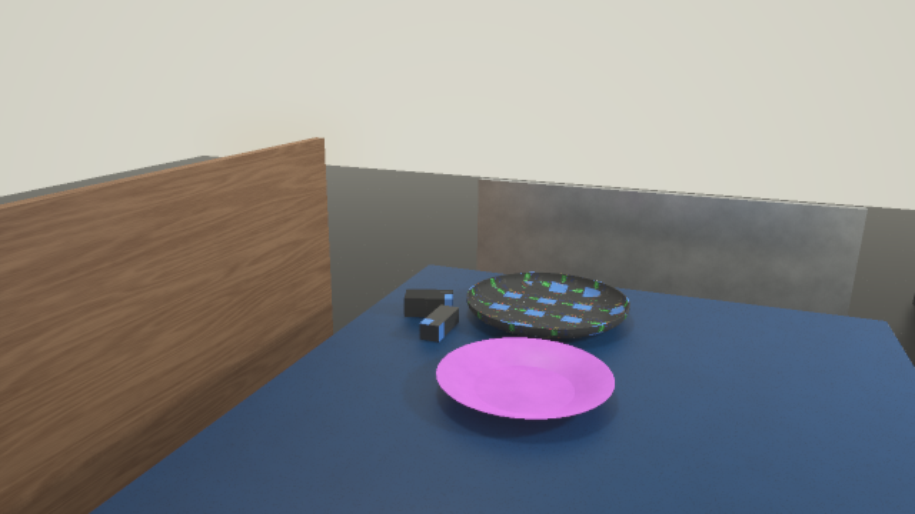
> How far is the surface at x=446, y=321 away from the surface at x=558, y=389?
Approximately 225 millimetres.
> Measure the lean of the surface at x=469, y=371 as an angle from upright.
Approximately 68°.
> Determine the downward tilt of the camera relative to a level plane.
Approximately 17°.
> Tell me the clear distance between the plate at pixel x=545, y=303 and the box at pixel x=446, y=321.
Approximately 18 millimetres.
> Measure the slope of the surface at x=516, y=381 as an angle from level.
Approximately 0°.
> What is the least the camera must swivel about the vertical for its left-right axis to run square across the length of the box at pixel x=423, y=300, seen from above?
Approximately 89°.
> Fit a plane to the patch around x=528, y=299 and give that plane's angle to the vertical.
Approximately 90°.
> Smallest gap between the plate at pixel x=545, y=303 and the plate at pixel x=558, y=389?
Approximately 27 millimetres.
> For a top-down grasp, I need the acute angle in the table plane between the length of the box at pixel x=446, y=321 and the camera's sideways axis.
Approximately 69°.
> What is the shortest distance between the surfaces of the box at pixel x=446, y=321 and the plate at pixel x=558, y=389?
Approximately 71 millimetres.
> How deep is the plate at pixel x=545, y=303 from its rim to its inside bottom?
Approximately 25 millimetres.
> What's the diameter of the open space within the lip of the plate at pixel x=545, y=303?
Approximately 255 millimetres.
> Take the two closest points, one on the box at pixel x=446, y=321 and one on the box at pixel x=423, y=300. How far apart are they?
Approximately 9 millimetres.
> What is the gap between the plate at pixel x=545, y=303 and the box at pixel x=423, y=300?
Approximately 22 millimetres.
